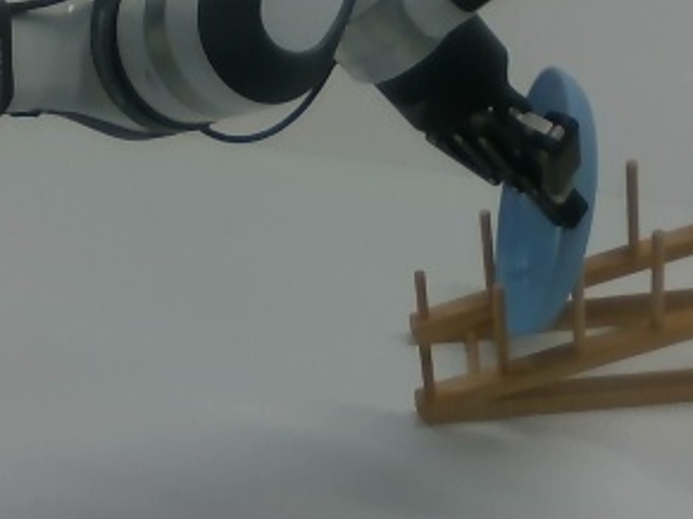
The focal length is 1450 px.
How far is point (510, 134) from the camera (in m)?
0.870
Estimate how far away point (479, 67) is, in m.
0.847
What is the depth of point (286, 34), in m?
0.733
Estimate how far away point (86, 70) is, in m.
0.799
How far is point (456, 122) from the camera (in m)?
0.859
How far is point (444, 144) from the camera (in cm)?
94.7
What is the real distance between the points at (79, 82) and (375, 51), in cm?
16.7
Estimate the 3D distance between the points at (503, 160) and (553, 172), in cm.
3.4
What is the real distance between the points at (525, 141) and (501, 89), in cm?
4.0
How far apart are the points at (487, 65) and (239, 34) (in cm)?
19.0
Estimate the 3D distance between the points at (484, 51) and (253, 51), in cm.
18.1
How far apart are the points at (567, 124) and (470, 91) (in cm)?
6.2
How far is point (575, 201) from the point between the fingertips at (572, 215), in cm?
2.5
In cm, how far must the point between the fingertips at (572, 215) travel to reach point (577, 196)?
2.5
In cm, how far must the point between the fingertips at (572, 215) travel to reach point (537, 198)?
3.1
